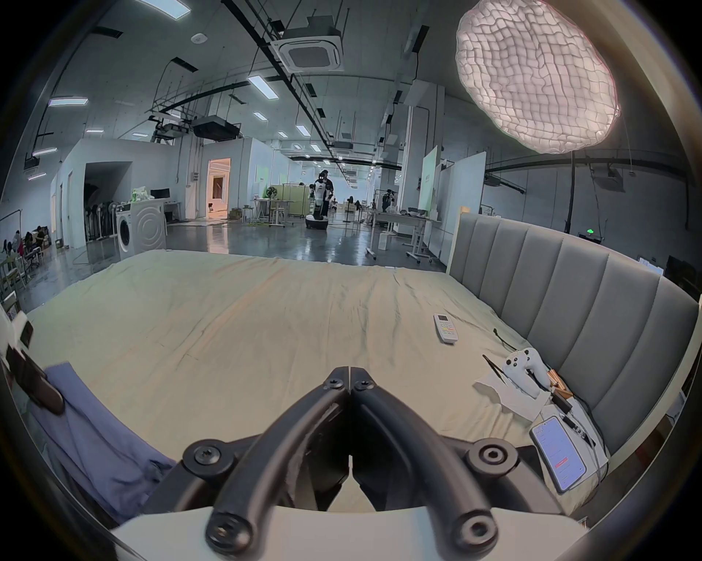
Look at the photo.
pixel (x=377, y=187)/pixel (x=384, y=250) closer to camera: Pixel (x=384, y=250).
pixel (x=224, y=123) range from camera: 4.47m.
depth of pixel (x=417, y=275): 0.98m.
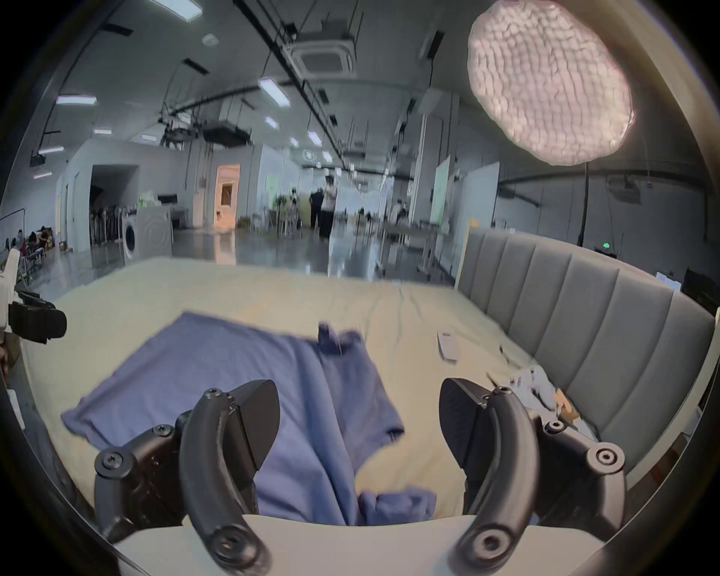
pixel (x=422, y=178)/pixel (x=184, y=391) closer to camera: Pixel (x=184, y=391).
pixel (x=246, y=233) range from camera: 5.40m.
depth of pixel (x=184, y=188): 5.01m.
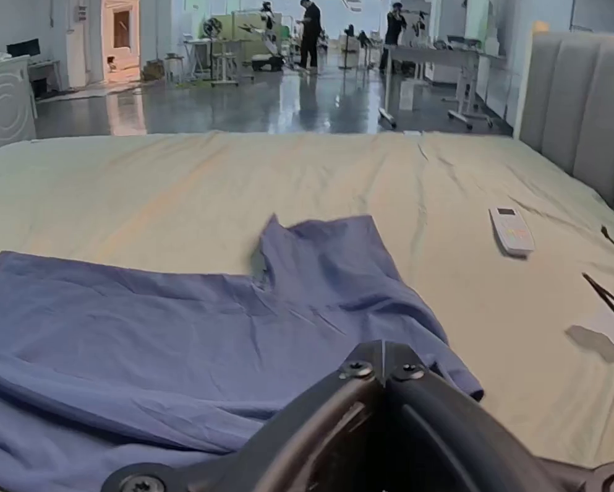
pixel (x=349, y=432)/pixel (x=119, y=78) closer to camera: Pixel (x=349, y=432).
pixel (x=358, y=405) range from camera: 0.08m.
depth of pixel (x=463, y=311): 0.35m.
